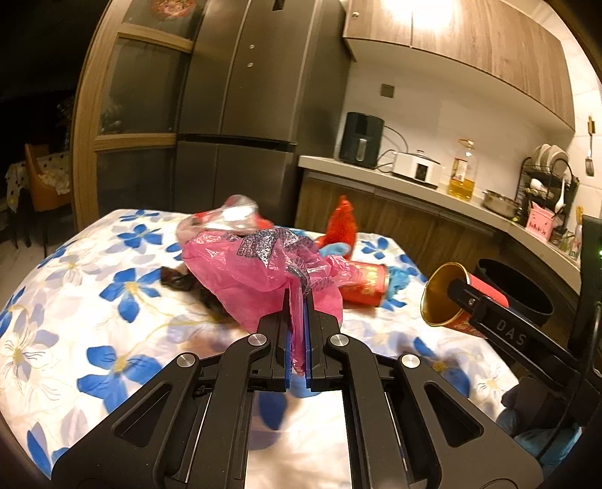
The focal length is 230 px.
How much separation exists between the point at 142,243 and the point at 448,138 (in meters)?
1.560

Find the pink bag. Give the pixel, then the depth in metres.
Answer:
[260, 271], 0.112 metres

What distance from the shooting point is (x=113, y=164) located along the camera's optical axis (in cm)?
80.7

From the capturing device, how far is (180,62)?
2.937 ft

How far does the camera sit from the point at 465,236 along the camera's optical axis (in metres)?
0.774

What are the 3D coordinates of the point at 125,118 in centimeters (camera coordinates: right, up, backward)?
(-86.3, 60.1, -77.5)

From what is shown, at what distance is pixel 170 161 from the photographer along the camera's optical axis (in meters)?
1.157

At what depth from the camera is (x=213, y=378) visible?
0.209 feet

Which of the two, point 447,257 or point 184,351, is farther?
point 447,257

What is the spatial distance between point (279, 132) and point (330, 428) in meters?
0.903

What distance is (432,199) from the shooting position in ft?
2.577

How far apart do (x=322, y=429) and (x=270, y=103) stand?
97.2 cm

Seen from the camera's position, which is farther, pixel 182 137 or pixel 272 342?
pixel 182 137

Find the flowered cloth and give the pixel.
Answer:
[75,301]

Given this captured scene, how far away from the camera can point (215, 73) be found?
2.762 ft

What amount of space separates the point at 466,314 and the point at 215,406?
0.185 meters

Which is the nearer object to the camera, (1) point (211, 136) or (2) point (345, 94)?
(1) point (211, 136)

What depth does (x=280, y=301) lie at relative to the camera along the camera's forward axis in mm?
115

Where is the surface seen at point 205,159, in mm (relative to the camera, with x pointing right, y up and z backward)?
(-449, 386, -1004)
